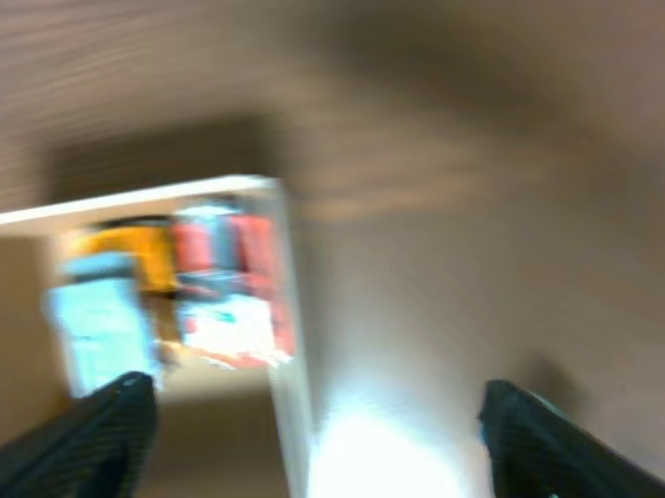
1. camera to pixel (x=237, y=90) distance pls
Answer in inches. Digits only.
12.7
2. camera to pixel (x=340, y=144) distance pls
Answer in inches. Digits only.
12.7
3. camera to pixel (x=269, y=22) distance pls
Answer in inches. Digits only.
12.7
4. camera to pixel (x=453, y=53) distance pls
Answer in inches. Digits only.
12.7
